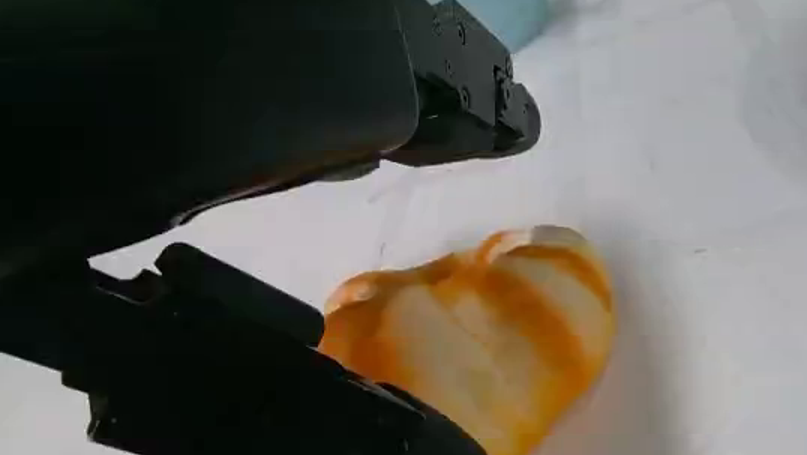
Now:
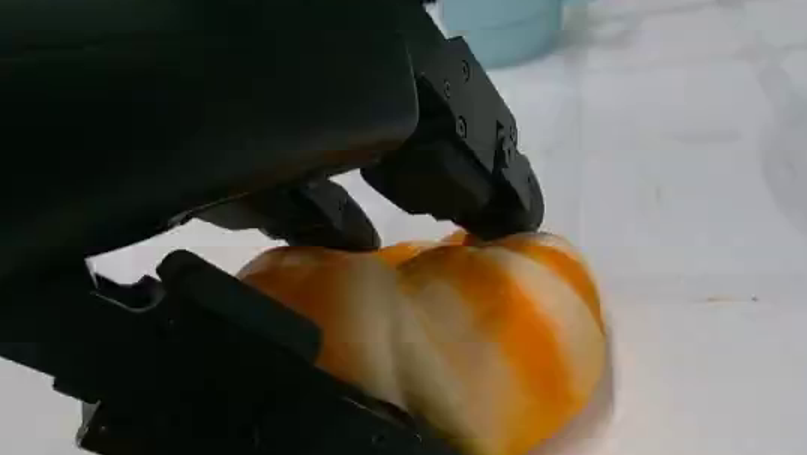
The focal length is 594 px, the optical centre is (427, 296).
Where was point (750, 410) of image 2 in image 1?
[740, 336]
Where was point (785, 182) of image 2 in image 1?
[762, 123]
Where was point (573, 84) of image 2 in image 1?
[568, 61]
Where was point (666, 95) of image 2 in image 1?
[653, 55]
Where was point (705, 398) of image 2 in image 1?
[704, 333]
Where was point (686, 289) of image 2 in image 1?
[682, 242]
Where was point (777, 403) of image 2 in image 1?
[761, 326]
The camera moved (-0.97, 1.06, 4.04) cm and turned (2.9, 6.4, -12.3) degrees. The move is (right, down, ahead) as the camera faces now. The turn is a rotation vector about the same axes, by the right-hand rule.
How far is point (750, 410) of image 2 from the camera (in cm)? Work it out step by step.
In image 1: (740, 336)
Lens distortion: small
With the camera's turn undone = (740, 336) rotated by (-2.9, -6.4, 12.3) degrees = (644, 420)
Disparity in x = 644 - 750 = -106 px
Pixels from centre = 644 - 427 = 217 px
Depth = (focal length × move right - pixels from centre × move ahead) / disparity = (594 × (-0.97) - 217 × 4.04) / (-106) = (-576.18 - 876.68) / (-106) = -1452.86 / (-106) = 13.7 cm
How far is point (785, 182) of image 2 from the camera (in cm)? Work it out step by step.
In image 1: (762, 123)
Lens distortion: small
With the camera's turn undone = (762, 123) rotated by (-2.9, -6.4, 12.3) degrees = (701, 227)
Disparity in x = 701 - 785 = -84 px
Pixels from centre = 701 - 427 = 274 px
Depth = (focal length × move right - pixels from centre × move ahead) / disparity = (594 × (-0.97) - 274 × 4.04) / (-84) = (-576.18 - 1106.96) / (-84) = -1683.14 / (-84) = 20.0 cm
